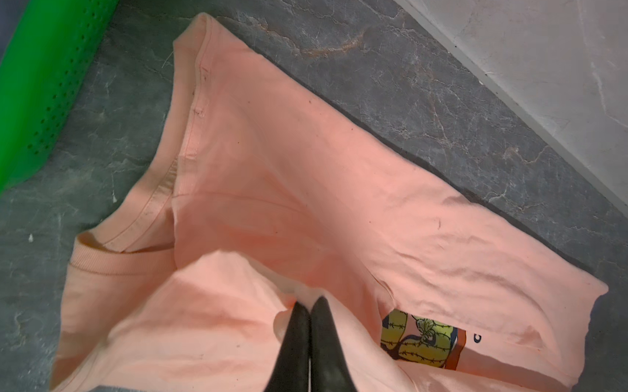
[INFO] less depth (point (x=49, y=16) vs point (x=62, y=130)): Point (x=49, y=16).
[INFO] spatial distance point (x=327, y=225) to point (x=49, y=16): 228 mm.
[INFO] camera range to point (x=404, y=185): 283 mm.
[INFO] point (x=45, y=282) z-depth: 176 mm.
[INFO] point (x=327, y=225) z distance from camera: 251 mm.
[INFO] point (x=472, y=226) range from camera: 324 mm.
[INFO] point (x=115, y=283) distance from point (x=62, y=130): 110 mm.
